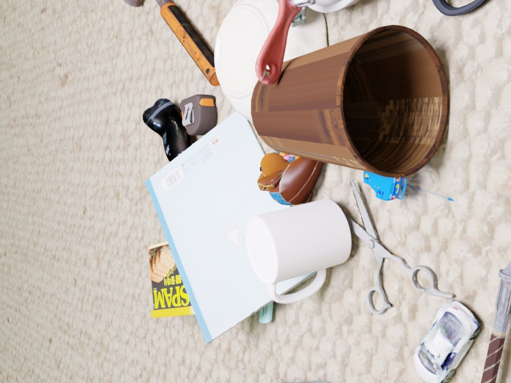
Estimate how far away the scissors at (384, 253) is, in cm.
60.1
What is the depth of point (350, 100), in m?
0.512
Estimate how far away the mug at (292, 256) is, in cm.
64.0
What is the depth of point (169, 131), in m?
0.852
